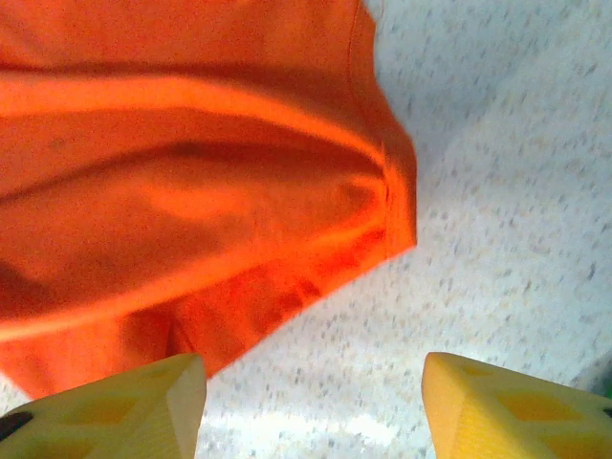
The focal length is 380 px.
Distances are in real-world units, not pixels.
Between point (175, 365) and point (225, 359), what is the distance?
14.0cm

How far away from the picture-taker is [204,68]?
219mm

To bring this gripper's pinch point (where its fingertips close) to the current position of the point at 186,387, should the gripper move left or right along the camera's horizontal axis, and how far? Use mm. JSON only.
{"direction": "left", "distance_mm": 28}

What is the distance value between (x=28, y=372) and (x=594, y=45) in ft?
1.216

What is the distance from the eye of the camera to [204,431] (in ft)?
0.724

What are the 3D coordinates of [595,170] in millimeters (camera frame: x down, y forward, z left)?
(-33, 194, -151)

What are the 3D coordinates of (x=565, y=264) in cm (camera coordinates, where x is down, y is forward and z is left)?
(1.6, 19.5, -13.6)

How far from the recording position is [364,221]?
17.3 cm

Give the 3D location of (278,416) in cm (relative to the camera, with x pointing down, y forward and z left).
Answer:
(10.6, 21.5, 1.7)

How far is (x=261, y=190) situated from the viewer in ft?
0.567

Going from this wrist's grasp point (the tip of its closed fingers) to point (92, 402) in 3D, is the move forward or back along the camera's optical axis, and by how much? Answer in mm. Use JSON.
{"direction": "back", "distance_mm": 22}

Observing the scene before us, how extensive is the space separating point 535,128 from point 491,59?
0.044 m

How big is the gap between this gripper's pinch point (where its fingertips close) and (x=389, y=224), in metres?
0.092

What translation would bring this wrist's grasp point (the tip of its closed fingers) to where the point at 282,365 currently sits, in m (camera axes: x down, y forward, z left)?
(0.041, 0.122, 0.016)

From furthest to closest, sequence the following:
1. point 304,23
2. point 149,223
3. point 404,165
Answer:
point 304,23
point 149,223
point 404,165

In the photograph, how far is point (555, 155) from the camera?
7.74 inches

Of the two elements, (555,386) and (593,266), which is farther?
(593,266)

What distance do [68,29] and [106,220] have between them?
131mm

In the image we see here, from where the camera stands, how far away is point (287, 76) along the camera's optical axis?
21.2cm

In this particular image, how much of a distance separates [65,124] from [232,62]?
0.370 feet

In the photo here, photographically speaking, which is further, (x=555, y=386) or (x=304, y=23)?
(x=304, y=23)

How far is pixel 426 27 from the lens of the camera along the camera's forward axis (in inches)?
8.11

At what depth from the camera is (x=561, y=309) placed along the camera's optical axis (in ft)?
0.641

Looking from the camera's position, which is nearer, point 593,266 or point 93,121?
point 593,266

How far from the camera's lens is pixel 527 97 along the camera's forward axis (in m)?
0.199

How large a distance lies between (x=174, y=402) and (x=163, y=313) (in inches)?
5.85

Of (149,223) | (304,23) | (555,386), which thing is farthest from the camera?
(304,23)
